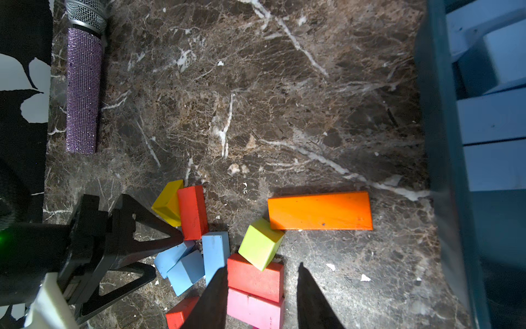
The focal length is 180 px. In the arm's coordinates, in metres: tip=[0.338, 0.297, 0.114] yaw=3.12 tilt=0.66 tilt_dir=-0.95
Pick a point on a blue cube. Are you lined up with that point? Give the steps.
Blue cube: at (187, 272)
Going straight down, the gripper lands at: (299, 231)
Error right in the image ≈ -0.124 m
Error up in the image ≈ -0.053 m
Image right, in the arm's axes = (cos(yaw), sin(yaw)) = (cos(3.12), sin(3.12)) = (-1.000, 0.022)
Image up, in the arm's axes = (-sin(yaw), cos(yaw)) = (-0.022, -1.000)
Move = error right · image right + error up · image up = -0.124 · (-1.000, 0.022) + (-0.053) · (-0.022, -1.000) = (0.125, 0.050) m
New position = tip + move = (0.338, 0.297) + (0.125, 0.050) = (0.463, 0.347) m
Distance to move = √(0.125² + 0.050²) = 0.135 m
Lined up (within 0.02 m)? 0.135 ≥ 0.02, so no
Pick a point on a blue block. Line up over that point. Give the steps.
Blue block: at (216, 246)
Going straight down, the gripper lands at: (299, 231)
Error right in the image ≈ -0.093 m
Error up in the image ≈ -0.025 m
Image right, in the arm's axes = (cos(yaw), sin(yaw)) = (cos(3.12), sin(3.12)) = (-1.000, 0.022)
Image up, in the arm's axes = (-sin(yaw), cos(yaw)) = (-0.022, -1.000)
Move = error right · image right + error up · image up = -0.093 · (-1.000, 0.022) + (-0.025) · (-0.022, -1.000) = (0.094, 0.023) m
New position = tip + move = (0.338, 0.297) + (0.094, 0.023) = (0.432, 0.320) m
Distance to move = √(0.094² + 0.023²) = 0.097 m
Lined up already (within 0.02 m)? 0.097 ≥ 0.02, so no
